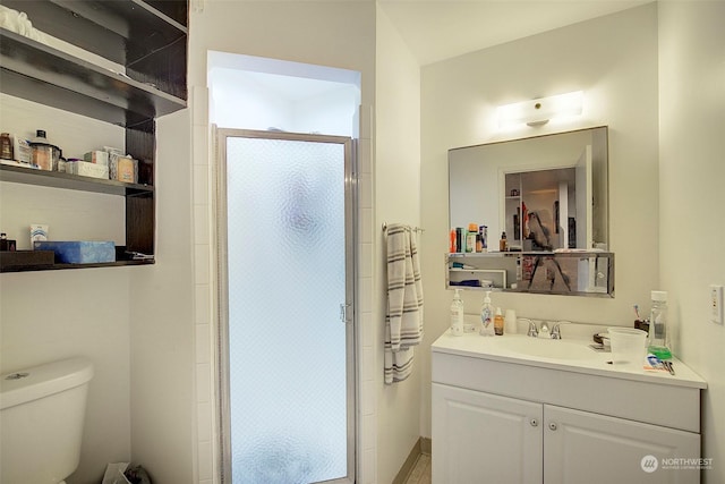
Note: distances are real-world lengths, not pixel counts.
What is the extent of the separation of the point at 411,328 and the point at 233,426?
3.16 ft

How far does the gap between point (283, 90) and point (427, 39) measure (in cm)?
101

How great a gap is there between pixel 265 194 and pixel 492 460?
1596 mm

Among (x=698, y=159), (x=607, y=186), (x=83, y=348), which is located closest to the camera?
(x=698, y=159)

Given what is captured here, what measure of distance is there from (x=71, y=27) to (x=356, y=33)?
1.11 m

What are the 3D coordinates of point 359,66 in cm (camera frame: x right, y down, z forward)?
(-1, -84, 155)

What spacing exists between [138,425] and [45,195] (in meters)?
1.08

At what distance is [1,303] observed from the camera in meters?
1.17

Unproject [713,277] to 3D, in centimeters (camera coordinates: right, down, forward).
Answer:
(115, 12, 107)

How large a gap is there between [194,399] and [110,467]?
523 millimetres

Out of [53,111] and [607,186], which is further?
[607,186]

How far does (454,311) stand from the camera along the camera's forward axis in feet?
5.77

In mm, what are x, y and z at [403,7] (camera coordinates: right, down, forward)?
(202, -1145, 1586)

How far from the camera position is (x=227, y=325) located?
4.88 feet

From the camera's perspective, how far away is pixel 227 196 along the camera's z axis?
149 cm

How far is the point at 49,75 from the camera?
3.48 ft

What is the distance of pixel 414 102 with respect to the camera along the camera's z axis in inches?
79.4

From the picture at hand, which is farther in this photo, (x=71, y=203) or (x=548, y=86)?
(x=548, y=86)

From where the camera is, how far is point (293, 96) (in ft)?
7.70

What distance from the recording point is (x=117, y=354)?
1.49m

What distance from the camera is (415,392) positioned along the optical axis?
79.7 inches

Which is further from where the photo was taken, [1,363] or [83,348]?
[83,348]

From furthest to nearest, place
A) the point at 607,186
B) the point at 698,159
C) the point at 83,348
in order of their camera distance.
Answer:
the point at 607,186 > the point at 83,348 > the point at 698,159
